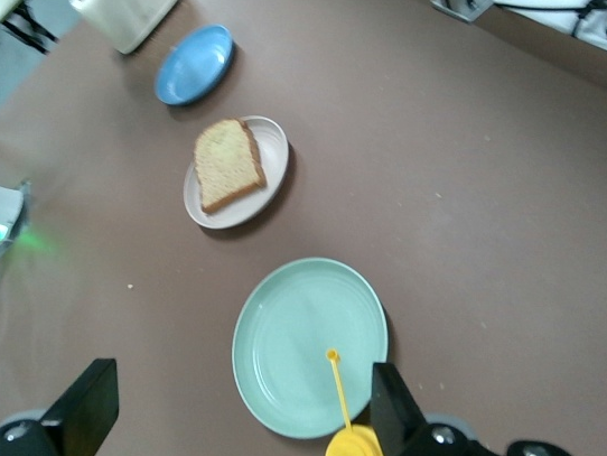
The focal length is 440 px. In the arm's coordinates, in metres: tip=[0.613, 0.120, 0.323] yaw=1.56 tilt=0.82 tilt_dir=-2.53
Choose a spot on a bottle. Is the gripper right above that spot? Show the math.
Bottle: at (353, 453)
Going straight down, the gripper lands at: (446, 420)
Error right in the image ≈ -0.033 m
Error up in the image ≈ -0.027 m
Image right, in the arm's axes = (cos(yaw), sin(yaw)) = (cos(1.56), sin(1.56)) = (0.011, 1.000)
Image up, in the arm's axes = (-sin(yaw), cos(yaw)) = (-1.000, 0.011)
Move = error right · image right + error up · image up = -0.033 · (0.011, 1.000) + (-0.027) · (-1.000, 0.011) = (0.027, -0.033) m
Goal = tip + move = (0.613, 0.120) + (0.027, -0.033) = (0.640, 0.087) m
Distance to move = √(0.027² + (-0.033)²) = 0.043 m
Lined up (within 0.02 m)? 0.043 ≥ 0.02, so no
